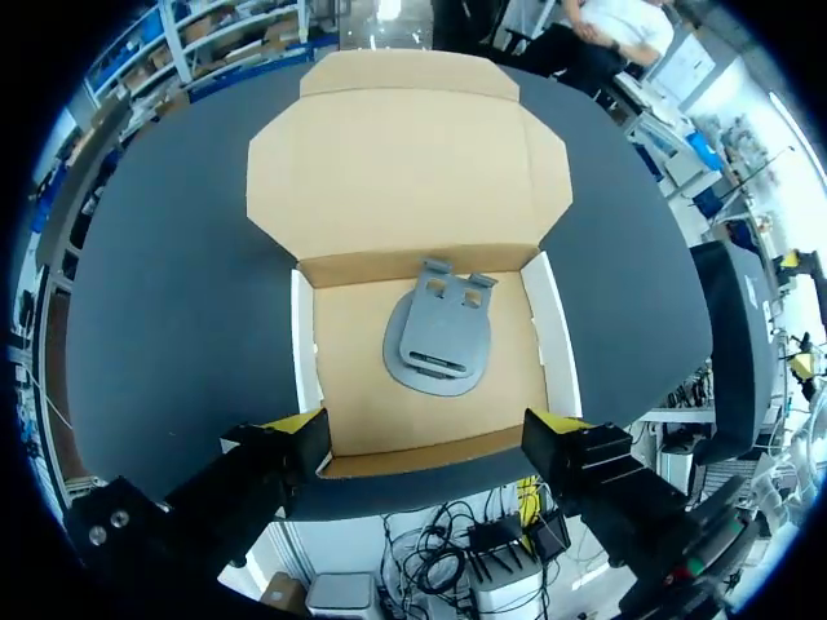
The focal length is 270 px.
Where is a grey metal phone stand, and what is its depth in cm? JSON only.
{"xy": [439, 339], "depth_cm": 20.6}
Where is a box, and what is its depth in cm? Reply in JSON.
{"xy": [349, 386], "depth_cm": 20.3}
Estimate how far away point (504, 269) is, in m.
0.24
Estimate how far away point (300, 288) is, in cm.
18.7
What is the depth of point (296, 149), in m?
0.16
